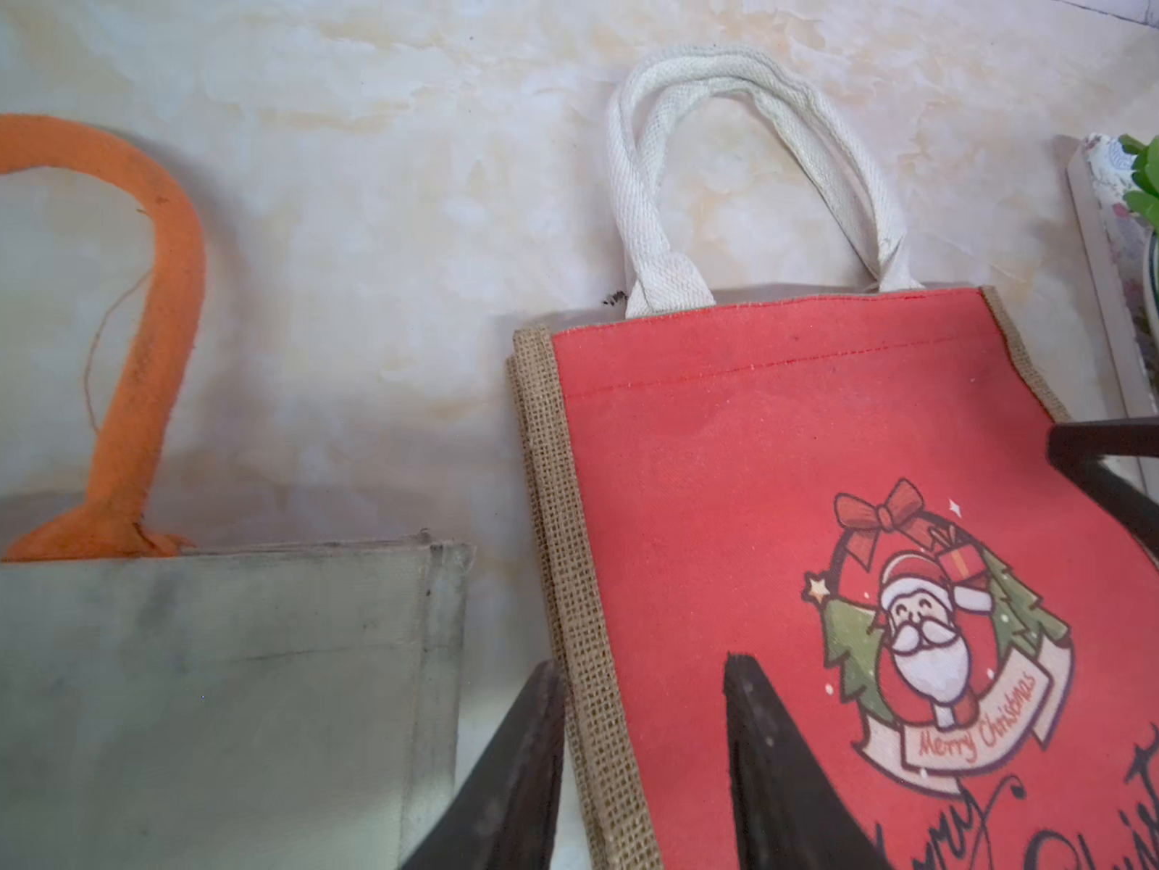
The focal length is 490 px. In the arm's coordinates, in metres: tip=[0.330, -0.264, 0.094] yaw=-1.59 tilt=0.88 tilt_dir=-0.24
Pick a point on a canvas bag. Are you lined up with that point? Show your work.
Canvas bag: at (785, 463)
Spot straight below the gripper: (596, 671)
Gap right in the picture: about 0.071 m
Gap up in the picture: about 0.063 m
Picture right, in the arm's axes = (cos(yaw), sin(yaw)) = (cos(-1.59), sin(-1.59)) = (-0.019, -1.000)
Picture up, in the arm's axes = (-sin(yaw), cos(yaw)) = (1.000, -0.019)
Move = gap right * picture right + gap up * picture up = 0.071 * (-0.019, -1.000) + 0.063 * (1.000, -0.019) = (0.062, -0.072) m
Target = tip + move = (0.330, -0.264) + (0.062, -0.072) = (0.392, -0.336) m
Distance to move = sqrt(0.062^2 + (-0.072)^2) = 0.095 m
Lined up (within 0.02 m)? 0.095 >= 0.02, so no
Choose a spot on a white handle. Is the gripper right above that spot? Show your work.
White handle: at (698, 74)
Spot straight below the gripper: (596, 671)
Gap right in the picture: about 0.049 m
Gap up in the picture: about 0.265 m
Picture right, in the arm's axes = (cos(yaw), sin(yaw)) = (cos(-1.59), sin(-1.59)) = (-0.019, -1.000)
Picture up, in the arm's axes = (-sin(yaw), cos(yaw)) = (1.000, -0.019)
Move = gap right * picture right + gap up * picture up = 0.049 * (-0.019, -1.000) + 0.265 * (1.000, -0.019) = (0.264, -0.054) m
Target = tip + move = (0.330, -0.264) + (0.264, -0.054) = (0.594, -0.318) m
Distance to move = sqrt(0.264^2 + (-0.054)^2) = 0.269 m
Lined up (within 0.02 m)? 0.269 >= 0.02, so no
